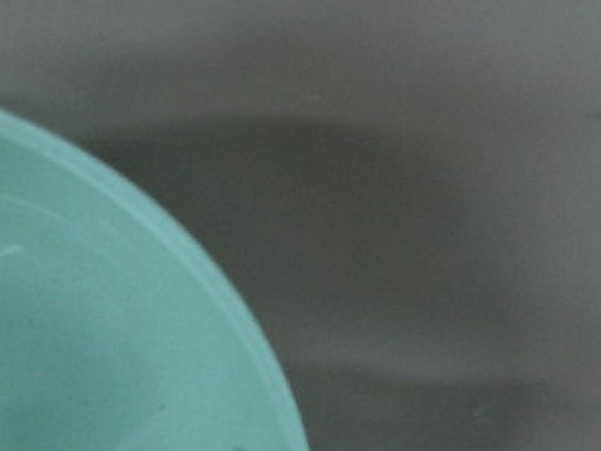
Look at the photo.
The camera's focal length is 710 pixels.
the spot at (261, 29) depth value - 17cm
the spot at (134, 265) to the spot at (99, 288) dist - 1cm
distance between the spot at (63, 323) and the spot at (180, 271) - 3cm
